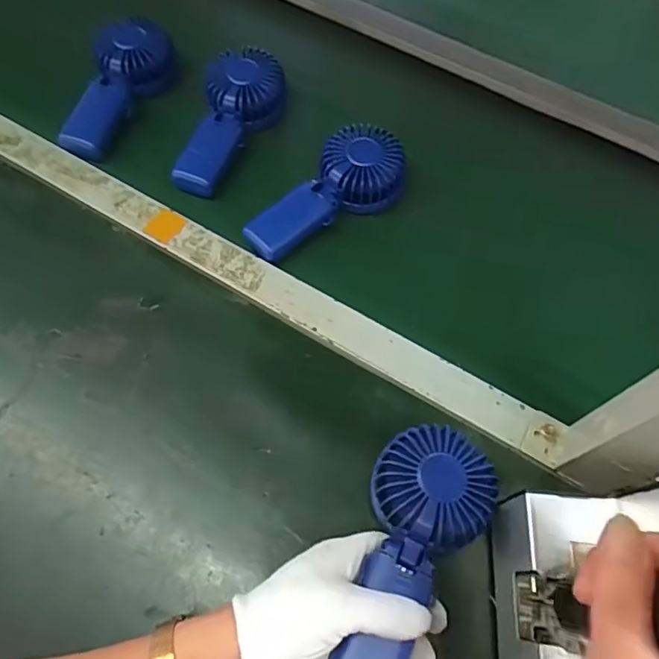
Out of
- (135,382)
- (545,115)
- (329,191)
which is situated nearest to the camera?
(135,382)

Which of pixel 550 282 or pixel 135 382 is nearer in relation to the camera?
pixel 135 382

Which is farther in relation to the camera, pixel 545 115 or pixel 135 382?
pixel 545 115

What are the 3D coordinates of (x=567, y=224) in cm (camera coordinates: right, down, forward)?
(30.0, -13.2, 66.7)

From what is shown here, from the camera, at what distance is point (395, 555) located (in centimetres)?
35.2

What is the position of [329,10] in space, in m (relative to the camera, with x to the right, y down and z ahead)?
(0.000, -0.406, 0.673)

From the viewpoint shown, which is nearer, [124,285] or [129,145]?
[124,285]

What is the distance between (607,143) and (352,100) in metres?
0.309

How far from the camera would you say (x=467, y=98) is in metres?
0.659

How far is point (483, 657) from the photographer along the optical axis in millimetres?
366

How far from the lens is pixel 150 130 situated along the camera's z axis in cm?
56.7

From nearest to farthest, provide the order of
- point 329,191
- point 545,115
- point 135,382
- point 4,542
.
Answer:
point 4,542 < point 135,382 < point 329,191 < point 545,115

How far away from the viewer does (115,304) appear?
470 millimetres

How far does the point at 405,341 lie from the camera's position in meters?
0.468

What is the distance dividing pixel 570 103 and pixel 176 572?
0.649 metres

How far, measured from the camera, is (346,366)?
0.453 metres

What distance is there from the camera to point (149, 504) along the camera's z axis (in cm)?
40.0

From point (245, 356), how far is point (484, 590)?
10.15 inches

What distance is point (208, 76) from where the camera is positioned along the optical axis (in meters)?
0.560

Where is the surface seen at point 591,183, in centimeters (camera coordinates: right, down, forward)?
(31.9, -17.8, 64.5)

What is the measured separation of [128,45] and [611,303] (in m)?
0.631

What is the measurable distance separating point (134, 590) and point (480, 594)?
0.246m

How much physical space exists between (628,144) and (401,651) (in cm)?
58.3
